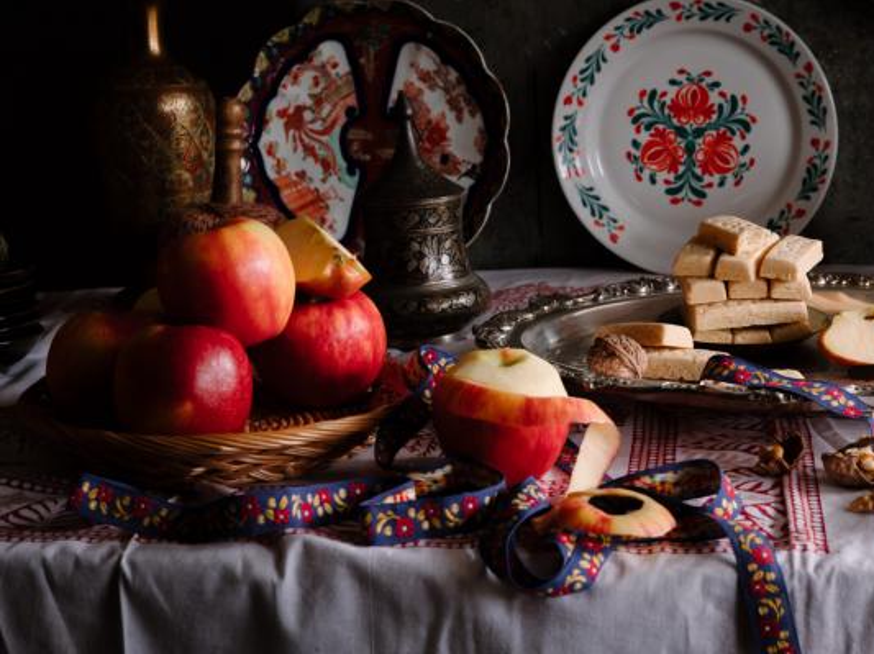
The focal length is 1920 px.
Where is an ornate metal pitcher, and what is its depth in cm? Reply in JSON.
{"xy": [417, 248], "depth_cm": 123.6}
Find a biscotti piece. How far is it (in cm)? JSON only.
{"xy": [743, 313], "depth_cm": 118.6}
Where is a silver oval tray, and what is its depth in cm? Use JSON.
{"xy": [661, 302], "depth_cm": 127.9}
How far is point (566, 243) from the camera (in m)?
1.561
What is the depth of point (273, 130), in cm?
149.6
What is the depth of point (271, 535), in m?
0.945
